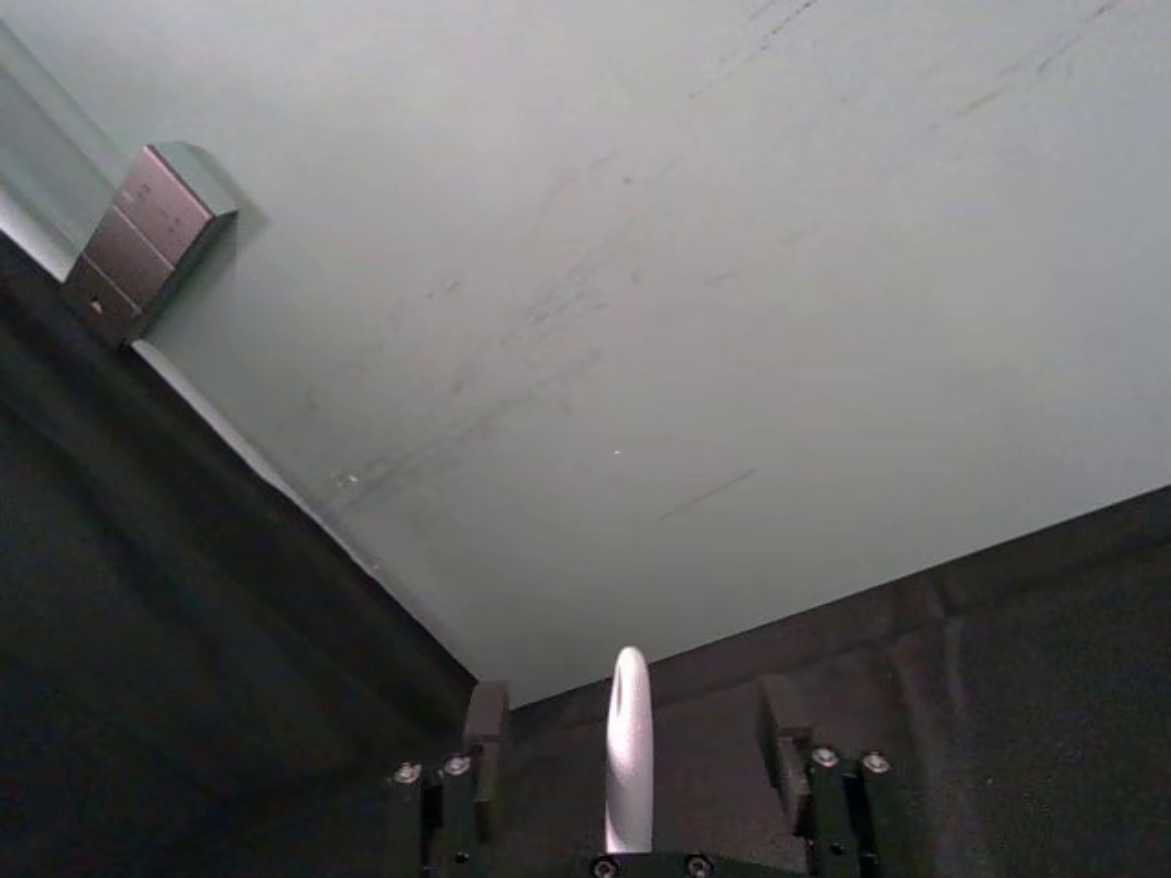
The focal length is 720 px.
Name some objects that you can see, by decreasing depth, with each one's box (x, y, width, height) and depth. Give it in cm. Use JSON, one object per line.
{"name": "black fabric curtain", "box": [0, 240, 474, 636], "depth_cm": 86.0}
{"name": "gray metal block", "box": [62, 143, 174, 203], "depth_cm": 72.1}
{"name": "black fabric curtain", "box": [159, 490, 1012, 388], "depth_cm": 28.9}

